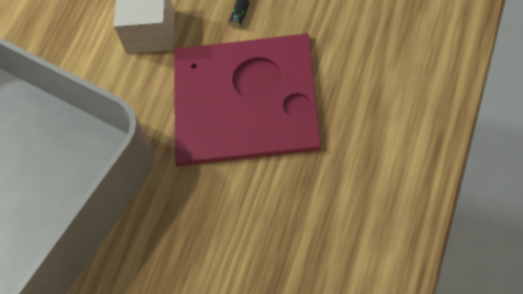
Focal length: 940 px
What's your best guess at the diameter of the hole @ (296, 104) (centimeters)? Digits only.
2.7
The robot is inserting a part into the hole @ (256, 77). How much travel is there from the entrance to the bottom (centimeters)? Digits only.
0.7
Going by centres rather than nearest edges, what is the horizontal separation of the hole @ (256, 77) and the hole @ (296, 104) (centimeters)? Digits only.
5.2
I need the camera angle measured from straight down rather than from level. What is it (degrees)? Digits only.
28
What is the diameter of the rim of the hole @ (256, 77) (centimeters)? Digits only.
5.0
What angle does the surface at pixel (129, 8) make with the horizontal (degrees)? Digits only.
0
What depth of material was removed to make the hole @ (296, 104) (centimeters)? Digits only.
0.5
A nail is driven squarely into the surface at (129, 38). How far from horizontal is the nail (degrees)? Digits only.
0
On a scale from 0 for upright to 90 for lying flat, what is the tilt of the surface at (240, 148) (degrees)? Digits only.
89
